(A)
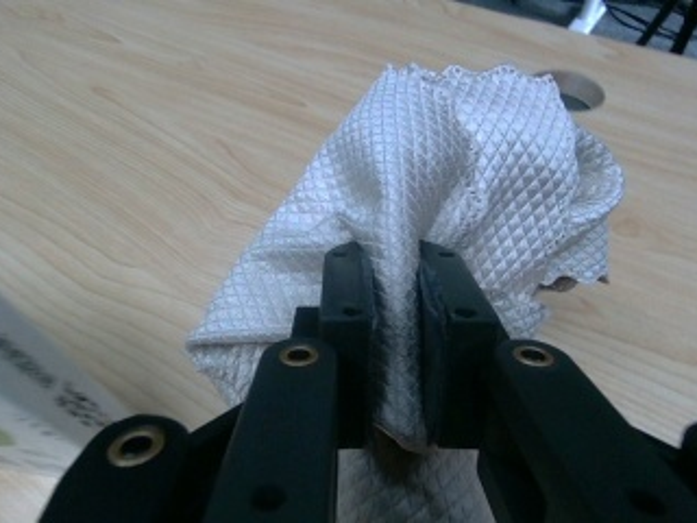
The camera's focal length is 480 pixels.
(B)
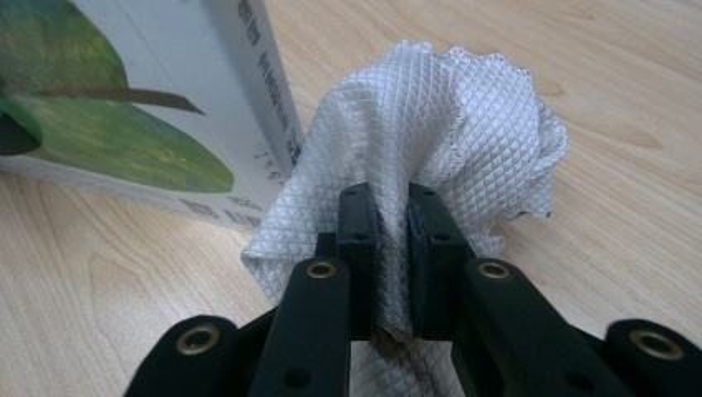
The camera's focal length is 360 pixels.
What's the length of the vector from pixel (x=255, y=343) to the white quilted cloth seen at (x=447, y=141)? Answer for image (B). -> 8.1cm.
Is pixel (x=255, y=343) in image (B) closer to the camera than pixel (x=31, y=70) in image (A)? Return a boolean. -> True
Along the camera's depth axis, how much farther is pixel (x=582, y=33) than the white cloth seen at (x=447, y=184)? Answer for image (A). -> 26.1cm.
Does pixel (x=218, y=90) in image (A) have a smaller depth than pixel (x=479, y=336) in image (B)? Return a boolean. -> False
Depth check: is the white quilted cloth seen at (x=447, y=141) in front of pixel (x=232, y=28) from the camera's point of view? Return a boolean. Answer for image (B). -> False
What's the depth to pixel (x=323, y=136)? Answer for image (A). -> 29.1cm.
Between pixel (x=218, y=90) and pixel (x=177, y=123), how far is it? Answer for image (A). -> 4.1cm.
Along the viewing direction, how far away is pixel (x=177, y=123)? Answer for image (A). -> 30.1cm.
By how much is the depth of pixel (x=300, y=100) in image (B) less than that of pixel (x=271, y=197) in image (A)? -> 6.3cm.
